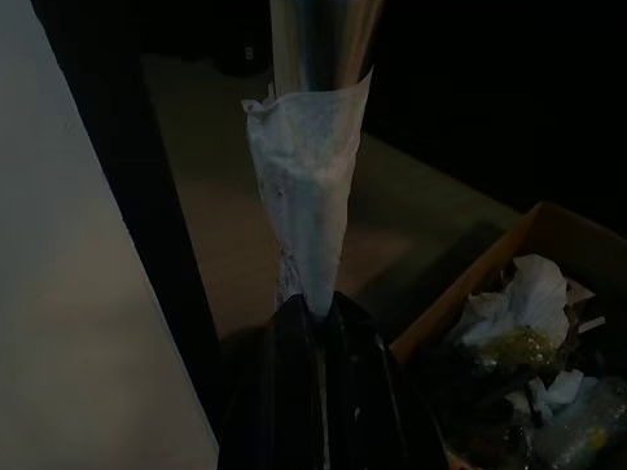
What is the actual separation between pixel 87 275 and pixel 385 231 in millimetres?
603

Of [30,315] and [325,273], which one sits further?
[30,315]

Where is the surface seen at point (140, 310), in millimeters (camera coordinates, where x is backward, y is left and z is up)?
(-360, 123, -53)

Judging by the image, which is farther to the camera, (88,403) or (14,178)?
(88,403)

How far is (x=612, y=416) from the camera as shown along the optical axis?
1.925 feet

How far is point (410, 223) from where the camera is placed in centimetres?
87.3

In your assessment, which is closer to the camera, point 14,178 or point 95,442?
point 14,178

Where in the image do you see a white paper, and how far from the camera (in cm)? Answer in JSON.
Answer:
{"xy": [311, 117], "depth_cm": 7.1}

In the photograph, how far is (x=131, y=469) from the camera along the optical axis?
505mm

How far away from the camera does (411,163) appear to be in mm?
959

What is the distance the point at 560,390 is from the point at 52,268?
562 mm

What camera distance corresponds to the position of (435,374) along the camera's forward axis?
642 mm

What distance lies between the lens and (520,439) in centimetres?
56.5

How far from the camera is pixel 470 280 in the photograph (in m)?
0.690

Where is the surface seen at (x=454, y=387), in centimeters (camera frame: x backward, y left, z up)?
(-61.0, -16.5, -18.0)

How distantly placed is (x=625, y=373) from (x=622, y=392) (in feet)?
0.222

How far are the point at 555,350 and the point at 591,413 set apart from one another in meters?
0.080

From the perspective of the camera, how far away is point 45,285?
31.0 centimetres
